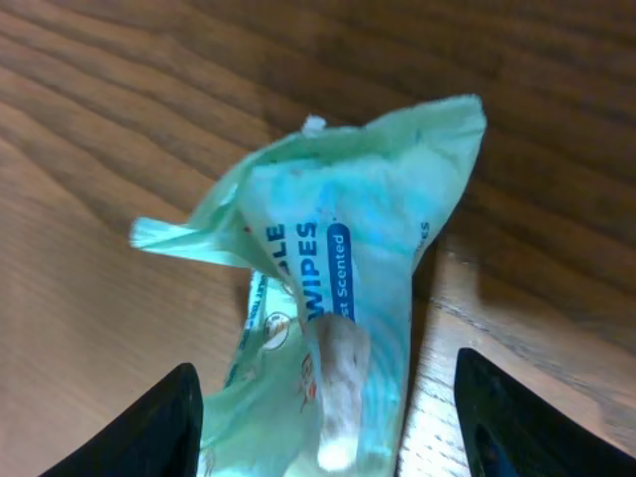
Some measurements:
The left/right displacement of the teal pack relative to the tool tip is 2 millimetres to the right.
